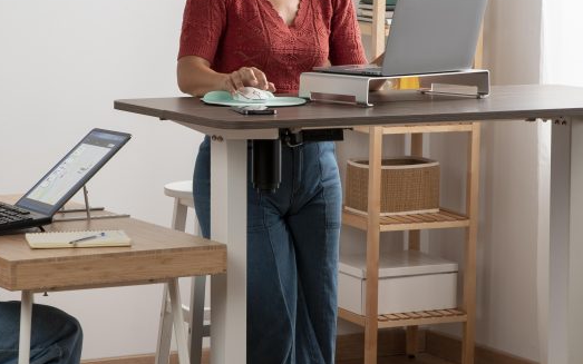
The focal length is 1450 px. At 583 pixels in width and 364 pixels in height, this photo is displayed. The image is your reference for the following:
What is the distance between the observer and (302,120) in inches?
106

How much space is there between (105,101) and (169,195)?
0.93 meters

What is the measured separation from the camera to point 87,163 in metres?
2.94

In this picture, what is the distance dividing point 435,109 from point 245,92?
383 millimetres

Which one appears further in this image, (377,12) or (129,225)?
(377,12)

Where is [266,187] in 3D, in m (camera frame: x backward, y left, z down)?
(-2.94, 0.05, 0.01)

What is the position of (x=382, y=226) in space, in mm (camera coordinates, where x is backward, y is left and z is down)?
(-4677, -294, 143)

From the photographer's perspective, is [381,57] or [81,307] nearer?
[381,57]

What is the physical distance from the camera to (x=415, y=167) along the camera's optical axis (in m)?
4.77

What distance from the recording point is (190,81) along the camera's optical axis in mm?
3165

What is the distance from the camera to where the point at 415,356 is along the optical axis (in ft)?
16.8

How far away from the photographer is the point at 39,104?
4535mm

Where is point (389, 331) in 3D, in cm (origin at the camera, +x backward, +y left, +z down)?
(-516, -35, 53)

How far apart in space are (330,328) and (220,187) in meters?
0.64

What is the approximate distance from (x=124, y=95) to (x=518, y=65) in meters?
1.28

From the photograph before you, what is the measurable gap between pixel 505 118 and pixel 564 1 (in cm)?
155

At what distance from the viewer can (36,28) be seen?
4.50 m

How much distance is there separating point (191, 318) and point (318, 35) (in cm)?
74

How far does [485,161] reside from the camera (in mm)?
4904

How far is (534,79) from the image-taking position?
4.62m
